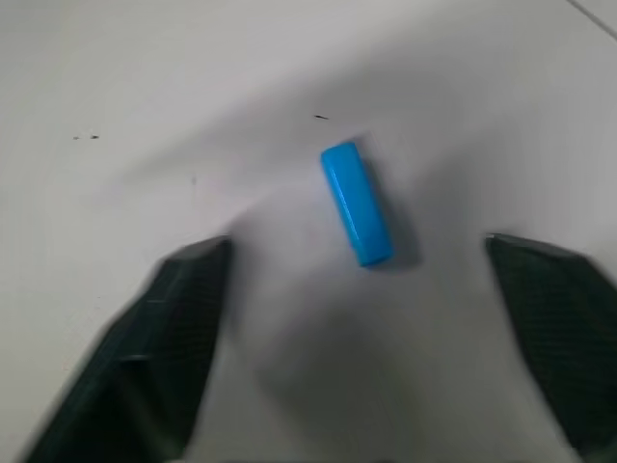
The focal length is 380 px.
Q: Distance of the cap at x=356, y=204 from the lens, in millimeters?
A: Estimated at 101 mm.
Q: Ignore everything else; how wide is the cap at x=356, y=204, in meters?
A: I'd estimate 0.010 m.
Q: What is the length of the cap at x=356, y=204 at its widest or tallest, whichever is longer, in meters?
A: My estimate is 0.034 m.
